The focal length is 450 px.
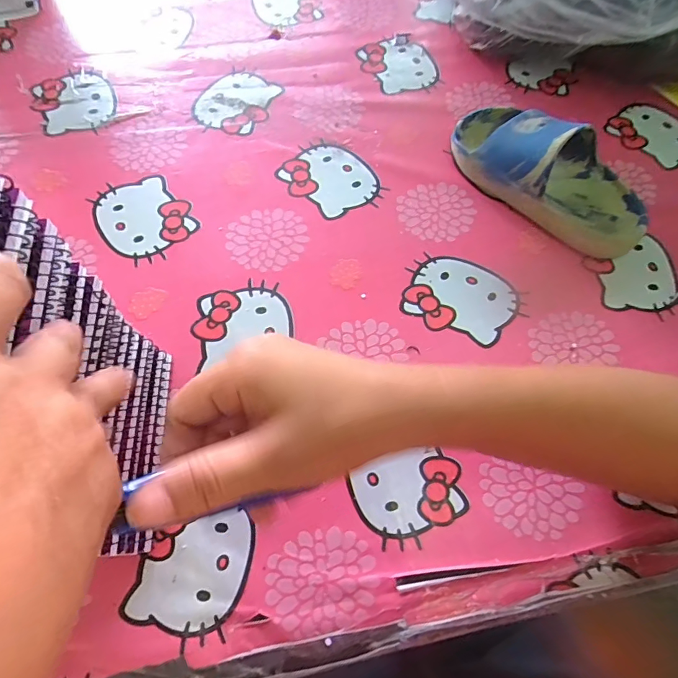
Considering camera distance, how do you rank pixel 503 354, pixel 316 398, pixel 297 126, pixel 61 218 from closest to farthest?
pixel 316 398
pixel 503 354
pixel 61 218
pixel 297 126

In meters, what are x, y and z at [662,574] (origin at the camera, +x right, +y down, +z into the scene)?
(0.200, 0.145, 0.278)

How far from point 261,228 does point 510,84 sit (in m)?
0.31

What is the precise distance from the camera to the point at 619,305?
357 mm

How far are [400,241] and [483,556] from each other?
0.795 feet

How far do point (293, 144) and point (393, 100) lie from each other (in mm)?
114

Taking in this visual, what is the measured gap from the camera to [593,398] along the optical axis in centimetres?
22.5

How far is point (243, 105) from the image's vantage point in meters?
0.44

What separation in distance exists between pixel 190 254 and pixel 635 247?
36.9cm

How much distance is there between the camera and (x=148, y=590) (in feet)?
0.89

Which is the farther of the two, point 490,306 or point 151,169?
point 151,169

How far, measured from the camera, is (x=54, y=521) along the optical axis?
0.290ft

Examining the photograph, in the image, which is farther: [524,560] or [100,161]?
[100,161]

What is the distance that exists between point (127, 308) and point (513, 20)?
41.9cm

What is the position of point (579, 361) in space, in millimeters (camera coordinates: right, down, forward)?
(182, 17, 340)

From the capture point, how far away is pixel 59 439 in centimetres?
10.3

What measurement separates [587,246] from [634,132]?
168 mm

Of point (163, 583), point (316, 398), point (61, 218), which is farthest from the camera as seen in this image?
point (61, 218)

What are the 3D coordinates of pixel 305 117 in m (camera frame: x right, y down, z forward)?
(-0.032, -0.213, 0.431)

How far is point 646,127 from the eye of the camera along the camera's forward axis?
45.3 cm

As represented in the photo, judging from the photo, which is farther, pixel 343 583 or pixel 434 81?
pixel 434 81

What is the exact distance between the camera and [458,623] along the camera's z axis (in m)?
0.27

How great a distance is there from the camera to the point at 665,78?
446mm
